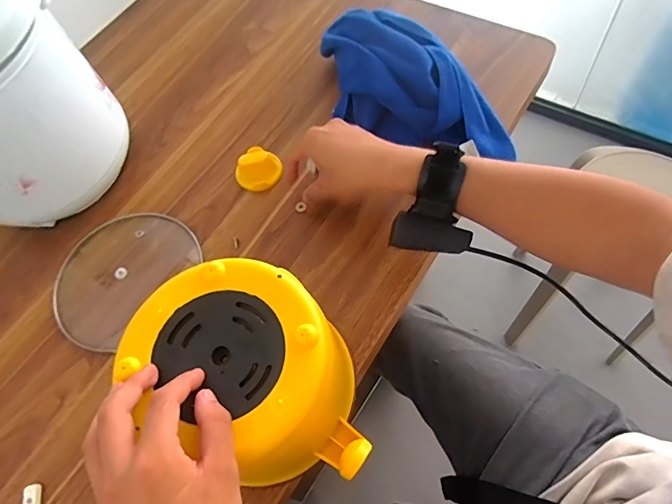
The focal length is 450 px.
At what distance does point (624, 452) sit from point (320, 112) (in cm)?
53.5

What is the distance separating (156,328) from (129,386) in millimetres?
51

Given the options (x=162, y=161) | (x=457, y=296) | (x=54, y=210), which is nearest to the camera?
(x=54, y=210)

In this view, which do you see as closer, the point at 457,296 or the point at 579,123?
the point at 457,296

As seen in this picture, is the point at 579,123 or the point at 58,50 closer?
the point at 58,50

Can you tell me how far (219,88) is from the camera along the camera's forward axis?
626mm

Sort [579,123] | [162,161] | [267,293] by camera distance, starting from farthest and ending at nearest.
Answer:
1. [579,123]
2. [162,161]
3. [267,293]

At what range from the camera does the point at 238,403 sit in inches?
12.01

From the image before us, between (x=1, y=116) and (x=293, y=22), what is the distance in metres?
0.404

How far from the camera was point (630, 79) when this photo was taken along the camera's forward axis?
1.243m

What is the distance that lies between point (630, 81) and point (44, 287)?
4.780ft

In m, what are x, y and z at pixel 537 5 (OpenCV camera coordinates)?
(0.654, -0.793, 1.466)

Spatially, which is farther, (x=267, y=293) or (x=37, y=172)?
(x=37, y=172)

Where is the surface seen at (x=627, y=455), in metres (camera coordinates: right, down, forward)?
(0.323, 0.225, 0.463)

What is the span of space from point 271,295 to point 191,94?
0.404m

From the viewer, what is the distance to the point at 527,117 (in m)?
1.433

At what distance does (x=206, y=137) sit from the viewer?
585 millimetres

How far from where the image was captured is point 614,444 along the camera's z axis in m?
0.477

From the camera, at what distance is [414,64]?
48.3cm

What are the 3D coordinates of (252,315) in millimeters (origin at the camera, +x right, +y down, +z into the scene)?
(-61, 47, 335)

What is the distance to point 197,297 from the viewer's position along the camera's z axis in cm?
34.5

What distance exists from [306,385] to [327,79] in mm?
427

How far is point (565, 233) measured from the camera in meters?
0.352
